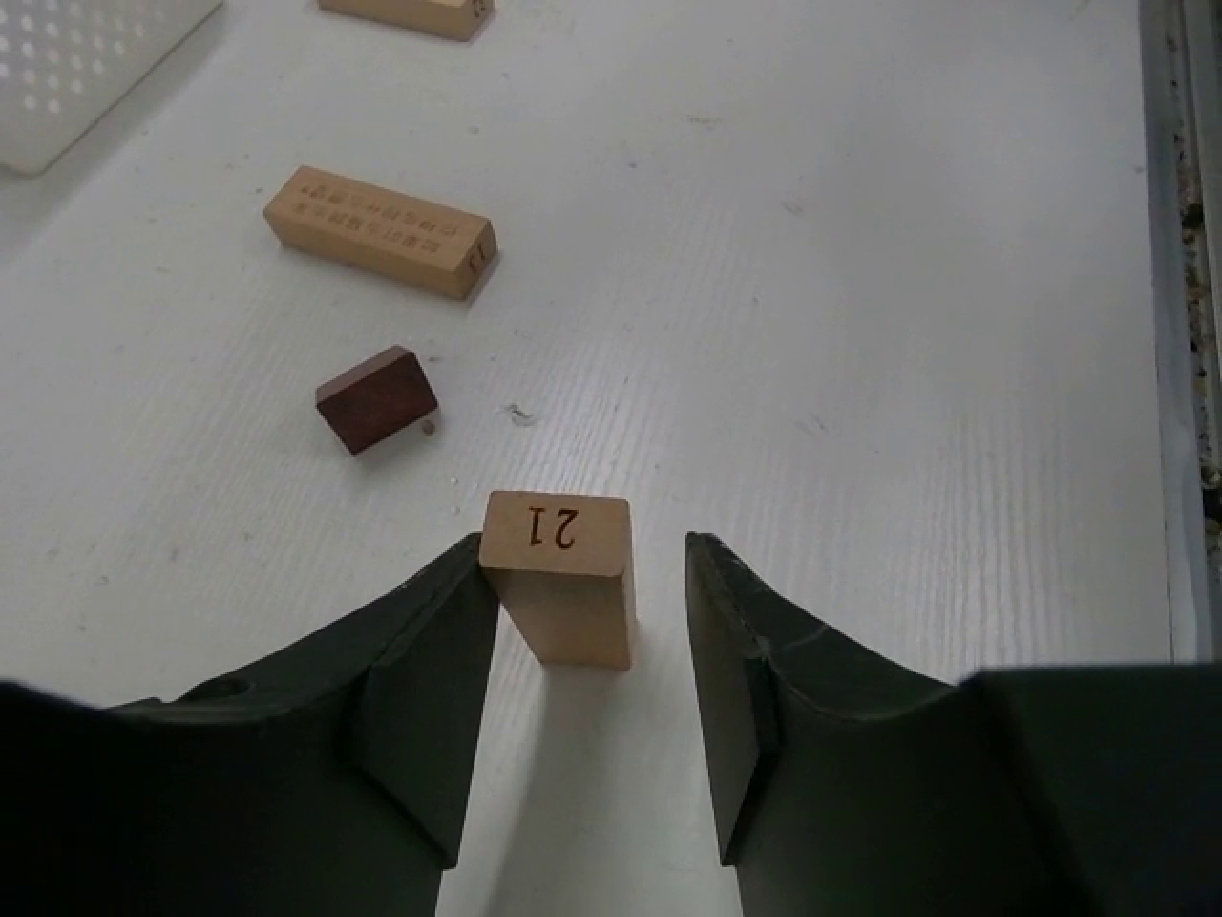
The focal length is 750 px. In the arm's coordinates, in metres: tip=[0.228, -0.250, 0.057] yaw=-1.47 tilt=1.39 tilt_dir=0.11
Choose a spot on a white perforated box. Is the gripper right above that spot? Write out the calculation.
White perforated box: at (73, 56)
Where the gripper would land: (587, 550)
Error right in the image ≈ -0.196 m
Error up in the image ≈ 0.211 m
Image right, in the arm's axes = (cos(yaw), sin(yaw)) = (cos(-1.47), sin(-1.47)) = (0.101, -0.995)
Image up, in the arm's axes = (-sin(yaw), cos(yaw)) = (0.995, 0.101)
Move = error right × image right + error up × image up = -0.196 × (0.101, -0.995) + 0.211 × (0.995, 0.101) = (0.190, 0.216) m
Goal = tip + move = (0.228, -0.250) + (0.190, 0.216) = (0.418, -0.034) m
Distance to move = √(0.190² + 0.216²) = 0.288 m
Lined up (within 0.02 m)? 0.288 ≥ 0.02, so no
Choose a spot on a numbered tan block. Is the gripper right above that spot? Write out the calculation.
Numbered tan block: at (554, 549)
Where the gripper would land: (587, 550)
Error right in the image ≈ -0.003 m
Error up in the image ≈ -0.008 m
Image right, in the arm's axes = (cos(yaw), sin(yaw)) = (cos(-1.47), sin(-1.47)) = (0.101, -0.995)
Image up, in the arm's axes = (-sin(yaw), cos(yaw)) = (0.995, 0.101)
Move = error right × image right + error up × image up = -0.003 × (0.101, -0.995) + (-0.008) × (0.995, 0.101) = (-0.008, 0.002) m
Goal = tip + move = (0.228, -0.250) + (-0.008, 0.002) = (0.220, -0.248) m
Distance to move = √((-0.008)² + 0.002²) = 0.008 m
Lined up (within 0.02 m)? 0.008 < 0.02, so yes
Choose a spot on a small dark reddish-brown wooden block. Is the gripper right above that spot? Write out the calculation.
Small dark reddish-brown wooden block: at (384, 392)
Where the gripper would land: (587, 550)
Error right in the image ≈ -0.061 m
Error up in the image ≈ 0.063 m
Image right, in the arm's axes = (cos(yaw), sin(yaw)) = (cos(-1.47), sin(-1.47)) = (0.101, -0.995)
Image up, in the arm's axes = (-sin(yaw), cos(yaw)) = (0.995, 0.101)
Move = error right × image right + error up × image up = -0.061 × (0.101, -0.995) + 0.063 × (0.995, 0.101) = (0.057, 0.067) m
Goal = tip + move = (0.228, -0.250) + (0.057, 0.067) = (0.285, -0.183) m
Distance to move = √(0.057² + 0.067²) = 0.088 m
Lined up (within 0.02 m)? 0.088 ≥ 0.02, so no
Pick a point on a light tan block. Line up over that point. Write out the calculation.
Light tan block: at (358, 224)
Where the gripper would land: (587, 550)
Error right in the image ≈ -0.079 m
Error up in the image ≈ 0.130 m
Image right, in the arm's axes = (cos(yaw), sin(yaw)) = (cos(-1.47), sin(-1.47)) = (0.101, -0.995)
Image up, in the arm's axes = (-sin(yaw), cos(yaw)) = (0.995, 0.101)
Move = error right × image right + error up × image up = -0.079 × (0.101, -0.995) + 0.130 × (0.995, 0.101) = (0.121, 0.092) m
Goal = tip + move = (0.228, -0.250) + (0.121, 0.092) = (0.349, -0.158) m
Distance to move = √(0.121² + 0.092²) = 0.152 m
Lined up before moving (within 0.02 m)? 0.152 ≥ 0.02, so no
